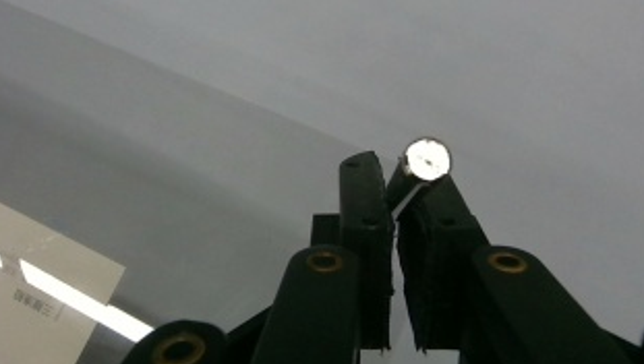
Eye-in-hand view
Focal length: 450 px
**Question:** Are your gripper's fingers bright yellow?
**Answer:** No, they're black.

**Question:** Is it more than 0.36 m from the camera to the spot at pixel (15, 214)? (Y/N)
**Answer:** N

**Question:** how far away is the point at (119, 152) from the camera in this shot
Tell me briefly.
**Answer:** The point at (119, 152) is at a depth of 0.200 m.

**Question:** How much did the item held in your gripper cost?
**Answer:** Can't tell from the photo.

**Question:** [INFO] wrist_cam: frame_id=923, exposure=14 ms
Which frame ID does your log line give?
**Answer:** The log line gives frame ID 923.

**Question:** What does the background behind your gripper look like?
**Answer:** A plain, smooth grey surface.

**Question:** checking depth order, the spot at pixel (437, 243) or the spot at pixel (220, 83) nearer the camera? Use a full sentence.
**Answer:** Of the spot at pixel (437, 243) and the spot at pixel (220, 83), the one in front from the camera's view is the spot at pixel (437, 243).

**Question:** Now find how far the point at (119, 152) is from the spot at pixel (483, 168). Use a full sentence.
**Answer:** The 3D distance between the spot at pixel (483, 168) and the point at (119, 152) comes to 0.161 m.

